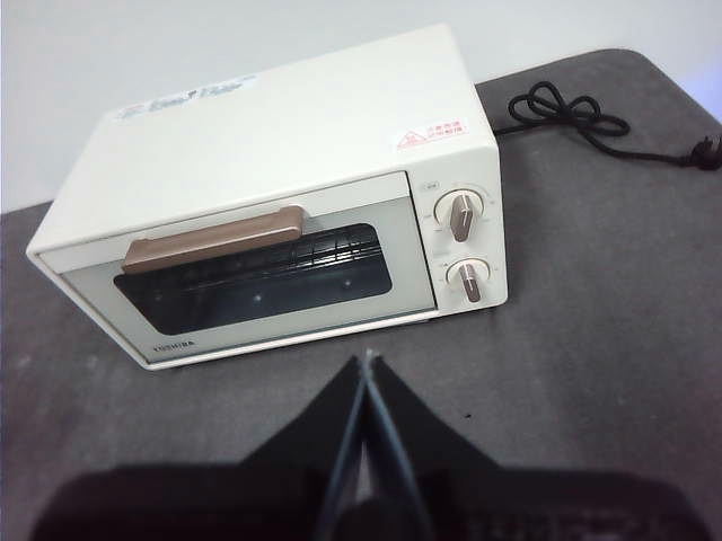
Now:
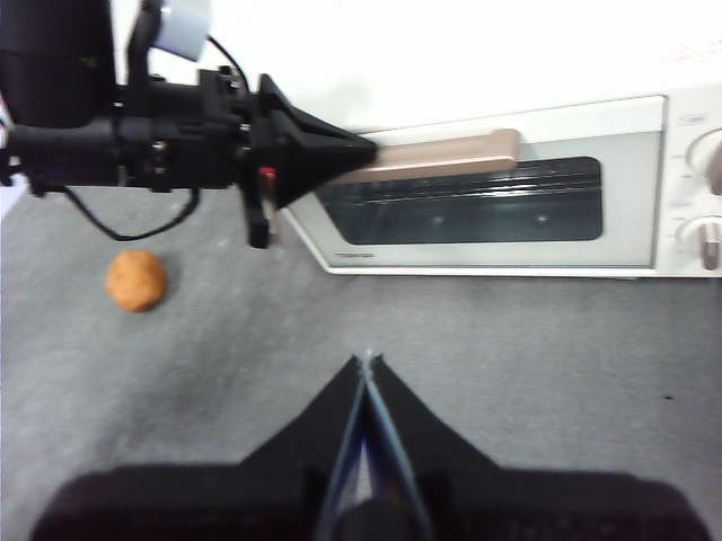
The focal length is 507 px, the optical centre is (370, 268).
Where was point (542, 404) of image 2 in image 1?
hidden
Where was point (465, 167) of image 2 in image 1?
[260, 243]
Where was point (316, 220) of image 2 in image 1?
[127, 317]
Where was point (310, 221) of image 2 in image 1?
[122, 320]
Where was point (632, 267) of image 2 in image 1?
[422, 311]
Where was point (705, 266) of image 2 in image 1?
[471, 300]
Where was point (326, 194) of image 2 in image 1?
[134, 288]
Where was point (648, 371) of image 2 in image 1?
[450, 397]
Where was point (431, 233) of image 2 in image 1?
[251, 311]
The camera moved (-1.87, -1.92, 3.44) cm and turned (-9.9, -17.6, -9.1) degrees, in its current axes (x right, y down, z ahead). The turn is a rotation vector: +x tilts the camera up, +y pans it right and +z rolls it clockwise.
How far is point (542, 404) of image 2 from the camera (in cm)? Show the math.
Same point in image 1: hidden, so can't triangulate
Depth ≈ 39.9 cm
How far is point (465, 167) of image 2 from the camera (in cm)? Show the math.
Same point in image 1: (260, 243)
Lens distortion: small
Corrected for the turn = (260, 243) rotated by (9.9, 17.6, 9.1) degrees = (429, 149)
Disparity in x = 429 - 465 = -36 px
Pixels from centre = 429 - 370 = 59 px
Depth = (focal length * move right - pixels from centre * move ahead) / disparity = (507 * (-1.87) - 59 * 3.44) / (-36) = (-948.09 - 202.96) / (-36) = -1151.05 / (-36) = 32.0 cm
